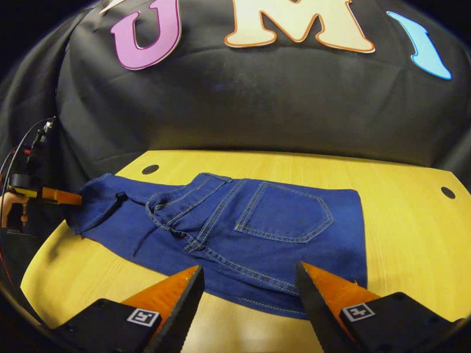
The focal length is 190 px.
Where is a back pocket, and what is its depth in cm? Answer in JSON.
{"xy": [285, 215], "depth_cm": 25.4}
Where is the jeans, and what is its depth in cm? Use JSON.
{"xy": [236, 226], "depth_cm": 24.5}
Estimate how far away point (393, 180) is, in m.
0.363
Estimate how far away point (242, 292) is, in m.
0.186
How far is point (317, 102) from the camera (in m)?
0.364
